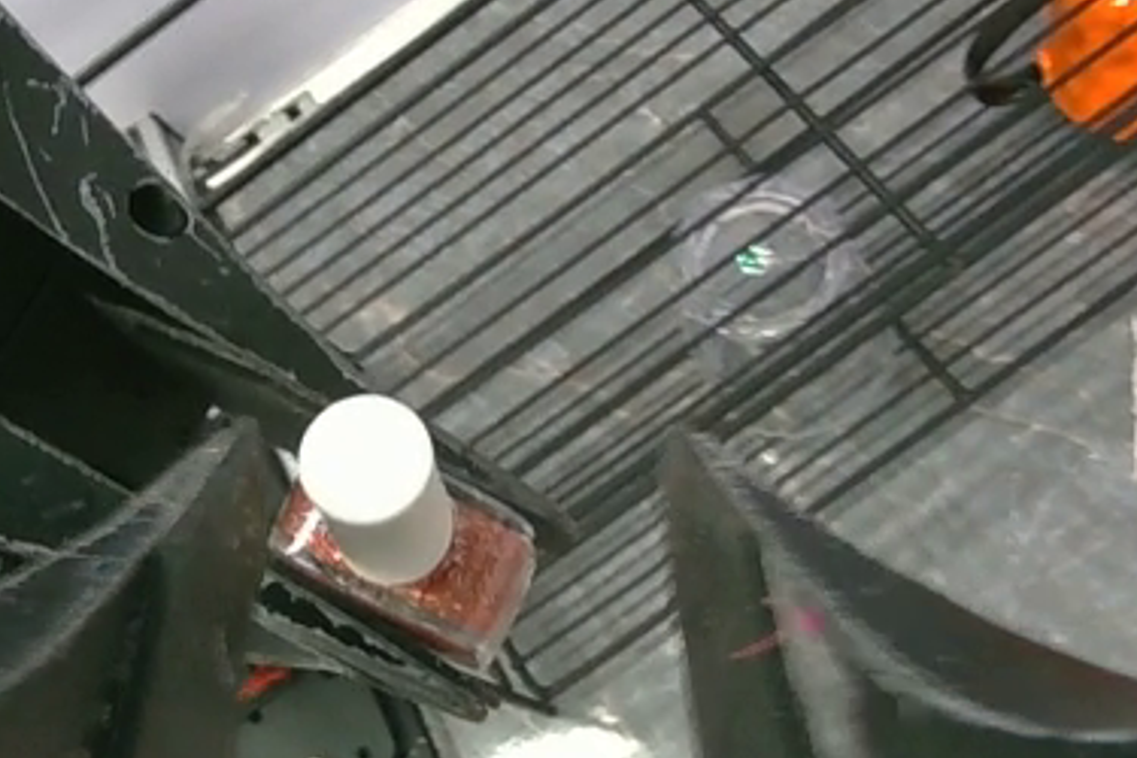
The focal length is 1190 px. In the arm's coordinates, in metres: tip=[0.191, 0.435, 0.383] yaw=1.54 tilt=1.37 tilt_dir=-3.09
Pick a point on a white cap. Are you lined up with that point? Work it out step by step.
White cap: at (368, 465)
Spot straight below the gripper: (464, 459)
Offset right in the image: about -0.007 m
Offset up in the image: about -0.004 m
Image right, in the arm's axes = (cos(yaw), sin(yaw)) = (cos(1.54), sin(1.54)) = (0.031, 1.000)
Image up, in the arm's axes = (-sin(yaw), cos(yaw)) = (-1.000, 0.031)
Move = offset right * image right + offset up * image up = -0.007 * (0.031, 1.000) + (-0.004) * (-1.000, 0.031) = (0.004, -0.007) m
New position = tip + move = (0.191, 0.435) + (0.004, -0.007) = (0.195, 0.428) m
Distance to move = sqrt(0.004^2 + (-0.007)^2) = 0.008 m
Lined up (within 0.02 m)? 0.008 < 0.02, so yes
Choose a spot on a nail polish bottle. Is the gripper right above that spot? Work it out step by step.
Nail polish bottle: at (413, 547)
Spot straight below the gripper: (464, 459)
Offset right in the image: about -0.008 m
Offset up in the image: about -0.009 m
Image right, in the arm's axes = (cos(yaw), sin(yaw)) = (cos(1.54), sin(1.54)) = (0.031, 1.000)
Image up, in the arm's axes = (-sin(yaw), cos(yaw)) = (-1.000, 0.031)
Move = offset right * image right + offset up * image up = -0.008 * (0.031, 1.000) + (-0.009) * (-1.000, 0.031) = (0.009, -0.008) m
New position = tip + move = (0.191, 0.435) + (0.009, -0.008) = (0.200, 0.427) m
Distance to move = sqrt(0.009^2 + (-0.008)^2) = 0.012 m
Lined up (within 0.02 m)? 0.012 < 0.02, so yes
